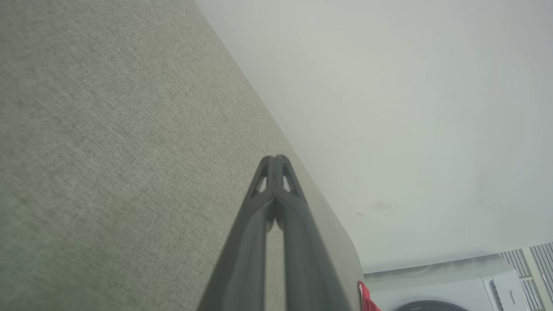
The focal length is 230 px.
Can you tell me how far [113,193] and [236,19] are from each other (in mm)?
532

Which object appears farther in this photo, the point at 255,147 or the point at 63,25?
the point at 255,147

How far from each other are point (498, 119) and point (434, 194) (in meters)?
0.33

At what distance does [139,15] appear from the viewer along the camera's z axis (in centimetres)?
21.8

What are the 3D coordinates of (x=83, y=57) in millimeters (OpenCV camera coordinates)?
(-139, -71, 159)

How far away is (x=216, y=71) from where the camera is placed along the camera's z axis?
307mm

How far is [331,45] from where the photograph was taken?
1.800ft

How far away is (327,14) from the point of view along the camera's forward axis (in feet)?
1.66

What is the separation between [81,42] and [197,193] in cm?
14.5

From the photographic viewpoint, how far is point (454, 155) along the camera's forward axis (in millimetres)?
691

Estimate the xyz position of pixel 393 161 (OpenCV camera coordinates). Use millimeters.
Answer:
(388, 18, 740)

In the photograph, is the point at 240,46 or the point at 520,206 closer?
the point at 240,46

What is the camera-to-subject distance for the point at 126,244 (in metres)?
0.15

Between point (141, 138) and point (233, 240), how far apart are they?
151mm

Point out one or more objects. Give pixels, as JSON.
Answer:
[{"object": "white washing machine", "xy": [452, 278]}]

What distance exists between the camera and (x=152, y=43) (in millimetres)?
220

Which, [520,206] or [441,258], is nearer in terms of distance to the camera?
[520,206]

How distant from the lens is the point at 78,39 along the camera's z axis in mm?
159
